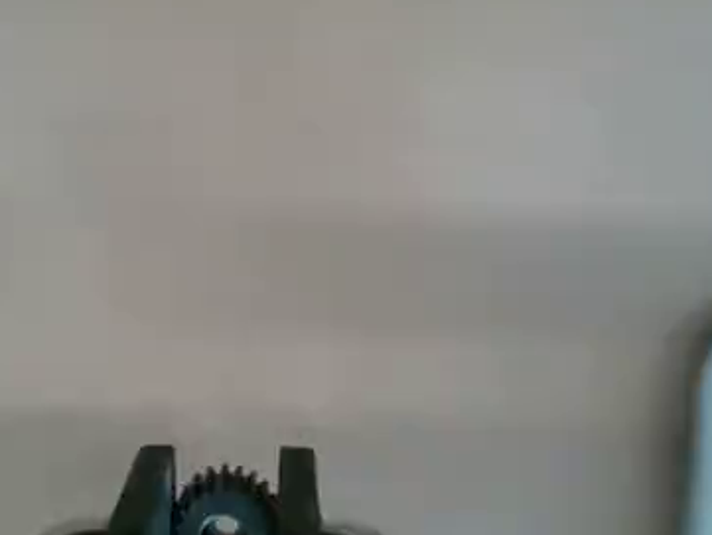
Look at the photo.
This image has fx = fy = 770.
measured distance the surface at x=239, y=334 to the surface at x=119, y=474 (millimetres) = 50
measured distance the surface at x=669, y=54 to the gear at pixel x=223, y=522 (millimetres) = 173
measured distance the surface at x=95, y=255 to the surface at x=561, y=251 (millimetres) = 128
